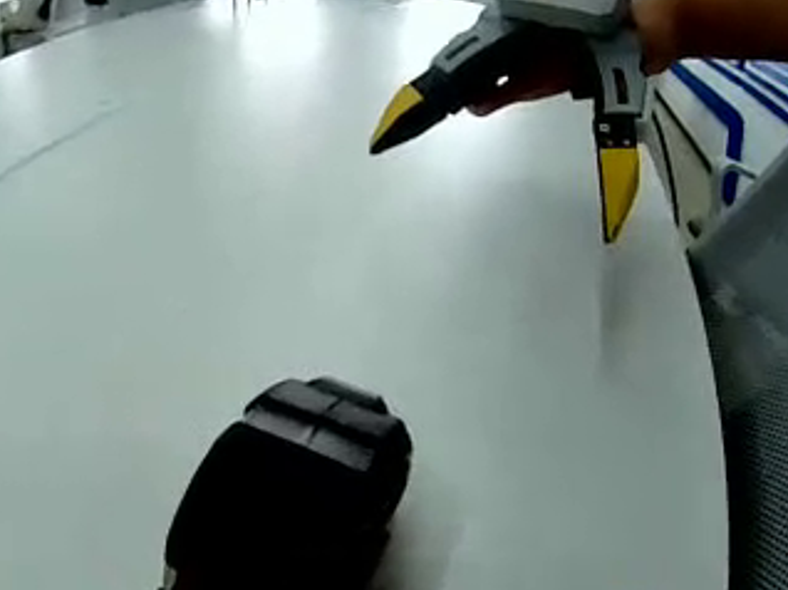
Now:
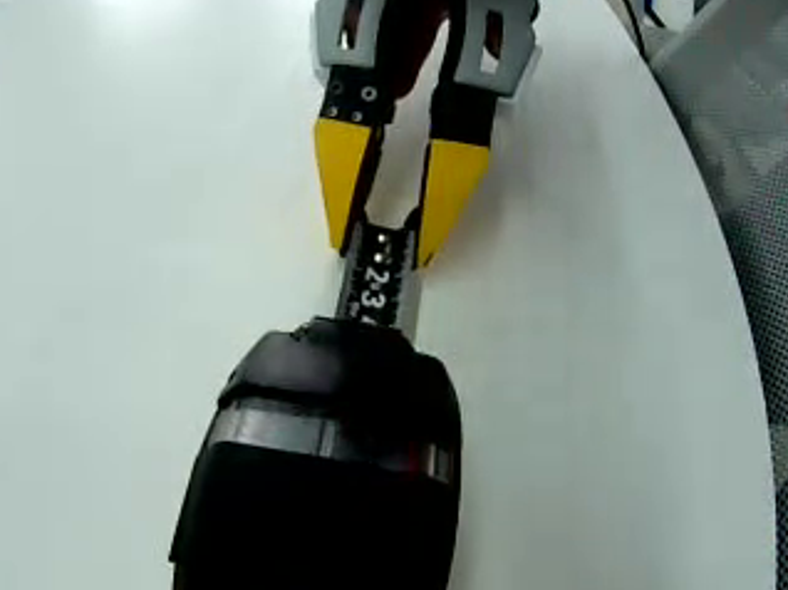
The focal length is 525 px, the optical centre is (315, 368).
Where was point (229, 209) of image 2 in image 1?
[294, 317]
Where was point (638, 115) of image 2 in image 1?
[667, 289]
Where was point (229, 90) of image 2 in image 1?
[317, 223]
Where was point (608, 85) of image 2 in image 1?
[646, 261]
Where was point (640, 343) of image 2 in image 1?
[621, 479]
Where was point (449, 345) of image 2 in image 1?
[448, 454]
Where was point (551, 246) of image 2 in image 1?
[556, 390]
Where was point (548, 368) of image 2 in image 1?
[530, 486]
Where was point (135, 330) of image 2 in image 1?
[197, 390]
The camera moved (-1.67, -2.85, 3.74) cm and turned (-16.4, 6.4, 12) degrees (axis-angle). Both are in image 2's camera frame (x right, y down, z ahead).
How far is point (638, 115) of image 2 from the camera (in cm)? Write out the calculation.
In image 1: (667, 289)
Lens distortion: too large to triangulate
Depth by eye ≈ 25.9 cm
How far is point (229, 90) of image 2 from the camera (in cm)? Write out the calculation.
In image 1: (317, 223)
Lens distortion: too large to triangulate
Depth by eye ≈ 26.0 cm
